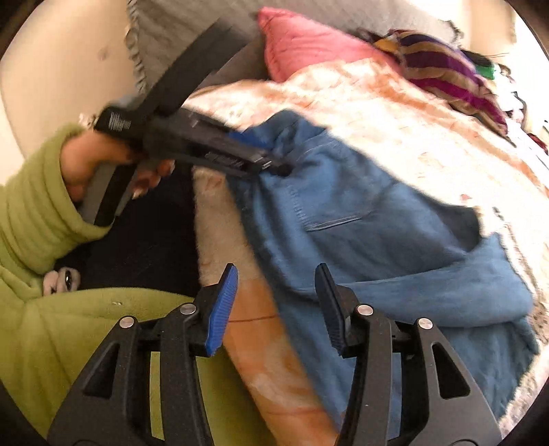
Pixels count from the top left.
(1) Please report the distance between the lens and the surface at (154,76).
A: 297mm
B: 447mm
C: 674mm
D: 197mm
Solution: B
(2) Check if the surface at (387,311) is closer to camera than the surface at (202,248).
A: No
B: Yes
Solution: B
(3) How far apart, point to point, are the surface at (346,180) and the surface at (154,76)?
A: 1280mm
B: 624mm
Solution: B
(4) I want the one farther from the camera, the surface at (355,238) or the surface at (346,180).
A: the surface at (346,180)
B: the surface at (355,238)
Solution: A
